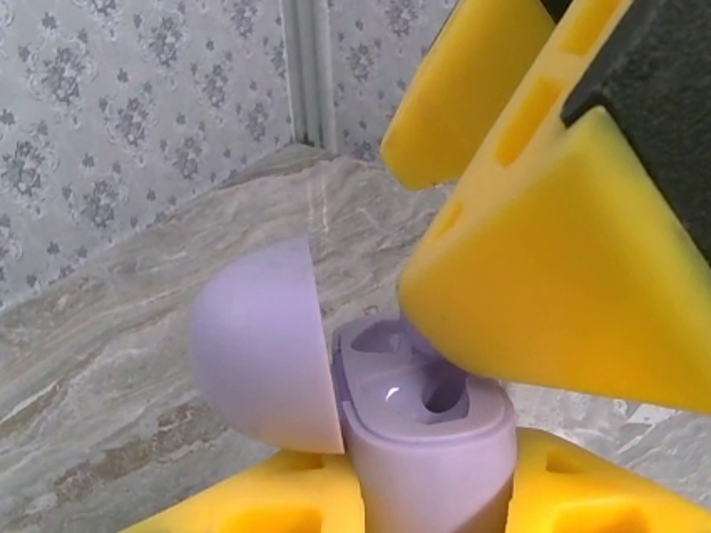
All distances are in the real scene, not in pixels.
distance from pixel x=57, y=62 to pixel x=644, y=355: 24.5 inches
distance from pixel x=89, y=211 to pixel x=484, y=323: 25.5 inches
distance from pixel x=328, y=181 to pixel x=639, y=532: 27.7 inches
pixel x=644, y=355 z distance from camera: 2.4 inches
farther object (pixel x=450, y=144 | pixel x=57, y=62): pixel x=57, y=62
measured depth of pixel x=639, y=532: 2.6 inches
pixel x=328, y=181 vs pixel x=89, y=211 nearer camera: pixel x=89, y=211
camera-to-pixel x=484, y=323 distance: 2.8 inches
